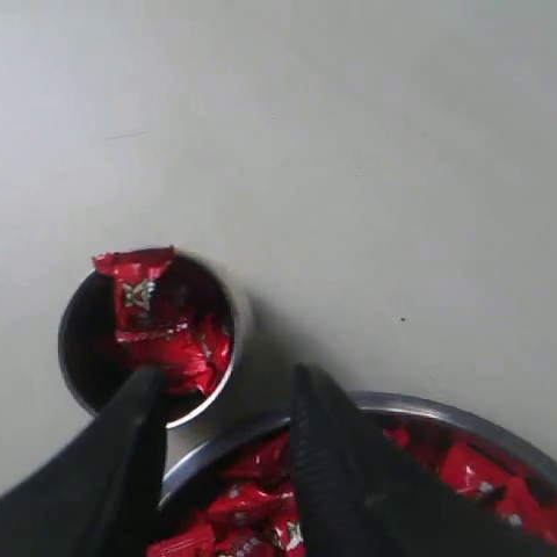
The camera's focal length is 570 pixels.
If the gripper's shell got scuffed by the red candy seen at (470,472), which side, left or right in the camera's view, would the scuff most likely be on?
right

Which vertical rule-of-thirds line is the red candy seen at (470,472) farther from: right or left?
left

